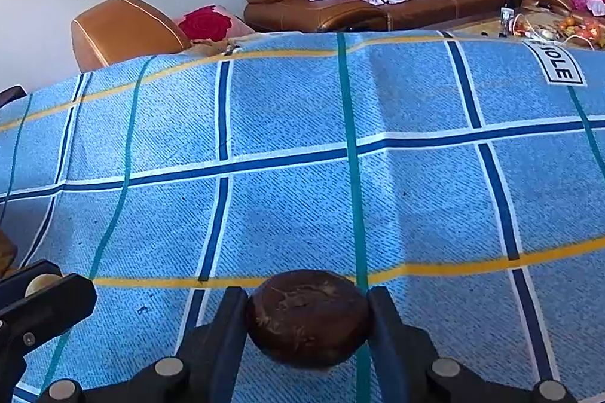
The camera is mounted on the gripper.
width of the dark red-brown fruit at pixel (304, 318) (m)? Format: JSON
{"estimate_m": 0.036}
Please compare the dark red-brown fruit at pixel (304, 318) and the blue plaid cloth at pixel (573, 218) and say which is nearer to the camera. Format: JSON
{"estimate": "dark red-brown fruit"}
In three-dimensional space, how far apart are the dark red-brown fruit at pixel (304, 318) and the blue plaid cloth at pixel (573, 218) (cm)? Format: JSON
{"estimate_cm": 15.0}
